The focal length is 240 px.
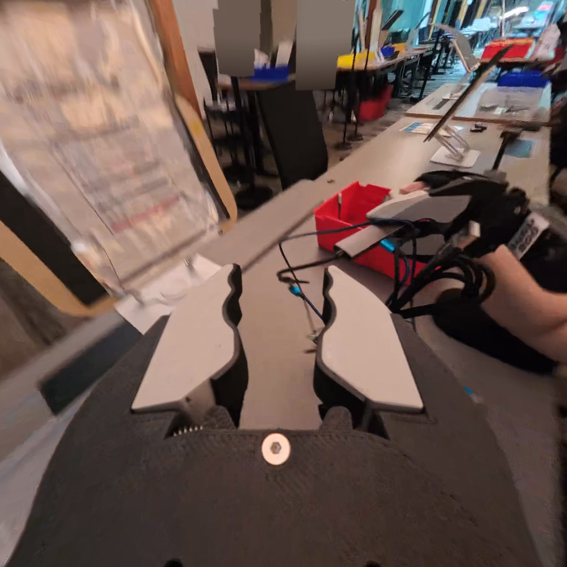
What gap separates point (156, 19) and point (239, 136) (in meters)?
1.101

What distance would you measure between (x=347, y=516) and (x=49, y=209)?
425mm

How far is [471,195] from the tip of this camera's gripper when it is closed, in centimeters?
20.4

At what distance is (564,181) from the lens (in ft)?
6.956

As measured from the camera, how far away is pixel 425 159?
1.089 meters

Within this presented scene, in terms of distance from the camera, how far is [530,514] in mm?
271

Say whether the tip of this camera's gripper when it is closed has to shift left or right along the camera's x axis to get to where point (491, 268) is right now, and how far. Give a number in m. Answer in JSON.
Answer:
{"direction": "right", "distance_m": 0.297}

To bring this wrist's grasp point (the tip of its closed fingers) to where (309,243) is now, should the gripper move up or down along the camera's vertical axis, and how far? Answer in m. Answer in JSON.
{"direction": "up", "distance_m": 0.101}

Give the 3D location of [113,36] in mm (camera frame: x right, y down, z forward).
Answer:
(-225, -326, 314)

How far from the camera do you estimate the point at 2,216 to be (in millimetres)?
275

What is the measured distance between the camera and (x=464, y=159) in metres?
1.057

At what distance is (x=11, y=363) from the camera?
1.277m

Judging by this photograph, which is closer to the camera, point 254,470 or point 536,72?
point 254,470

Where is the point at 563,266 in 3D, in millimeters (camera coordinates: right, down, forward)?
(216, -13, 183)

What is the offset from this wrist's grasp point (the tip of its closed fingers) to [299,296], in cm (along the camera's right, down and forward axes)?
(3.2, 3.5, 32.8)

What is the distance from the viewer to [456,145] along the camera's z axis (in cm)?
115.9

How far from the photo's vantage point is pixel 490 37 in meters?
4.222

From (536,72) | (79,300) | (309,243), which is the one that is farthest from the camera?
(536,72)

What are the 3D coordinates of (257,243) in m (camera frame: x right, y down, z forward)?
(-0.073, -0.113, 0.666)

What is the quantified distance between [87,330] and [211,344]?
56.5 centimetres

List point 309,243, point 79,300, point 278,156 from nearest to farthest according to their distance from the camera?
point 79,300, point 309,243, point 278,156

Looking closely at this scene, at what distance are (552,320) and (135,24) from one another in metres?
0.712

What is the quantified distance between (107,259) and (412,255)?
1.347 feet

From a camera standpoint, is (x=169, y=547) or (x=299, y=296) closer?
(x=169, y=547)

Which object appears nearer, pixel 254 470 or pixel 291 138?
pixel 254 470

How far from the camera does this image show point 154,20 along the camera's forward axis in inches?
82.52

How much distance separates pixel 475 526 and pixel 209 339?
0.074m
